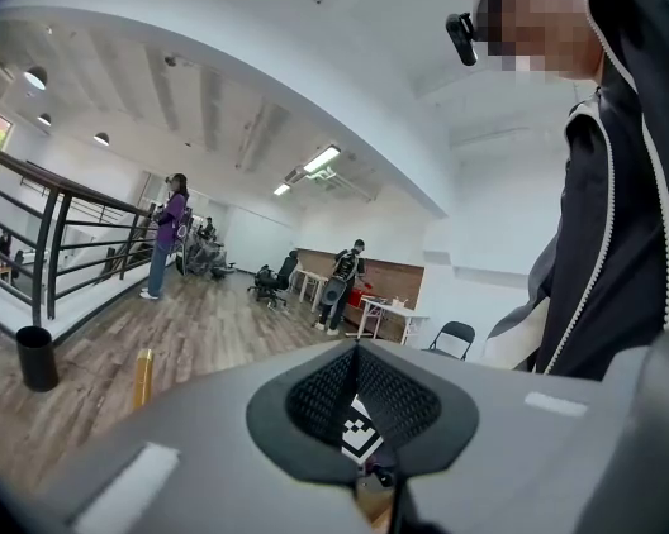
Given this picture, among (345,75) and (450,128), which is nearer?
(345,75)

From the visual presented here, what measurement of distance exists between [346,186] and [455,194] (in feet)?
7.43

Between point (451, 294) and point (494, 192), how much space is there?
1491 mm

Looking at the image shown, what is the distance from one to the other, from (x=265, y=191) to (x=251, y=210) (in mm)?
765

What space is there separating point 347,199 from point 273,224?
260.0 cm

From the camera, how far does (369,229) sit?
3.91m

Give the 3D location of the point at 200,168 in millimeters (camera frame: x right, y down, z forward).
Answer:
(-4273, -2952, 4923)

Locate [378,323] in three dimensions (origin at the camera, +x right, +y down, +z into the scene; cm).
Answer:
(68.5, 91.3, 295.5)

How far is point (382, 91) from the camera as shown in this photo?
4.679 feet

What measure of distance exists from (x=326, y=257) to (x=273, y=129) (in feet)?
10.87

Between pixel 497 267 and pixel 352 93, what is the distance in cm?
243.7

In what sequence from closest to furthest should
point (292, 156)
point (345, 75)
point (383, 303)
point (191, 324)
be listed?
1. point (345, 75)
2. point (191, 324)
3. point (383, 303)
4. point (292, 156)

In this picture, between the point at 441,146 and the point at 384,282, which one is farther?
the point at 384,282

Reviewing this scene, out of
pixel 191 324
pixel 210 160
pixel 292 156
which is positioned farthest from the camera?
pixel 210 160

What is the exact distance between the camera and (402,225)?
3.21 metres

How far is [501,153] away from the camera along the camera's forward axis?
177.5cm

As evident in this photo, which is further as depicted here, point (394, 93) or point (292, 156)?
point (292, 156)

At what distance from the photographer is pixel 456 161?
2.26 m

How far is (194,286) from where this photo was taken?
3.17 m

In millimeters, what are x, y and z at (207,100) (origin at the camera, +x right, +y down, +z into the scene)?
(-2749, -3322, 2708)

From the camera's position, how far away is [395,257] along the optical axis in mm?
3195

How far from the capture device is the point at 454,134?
200.2 centimetres

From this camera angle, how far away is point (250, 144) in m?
3.99
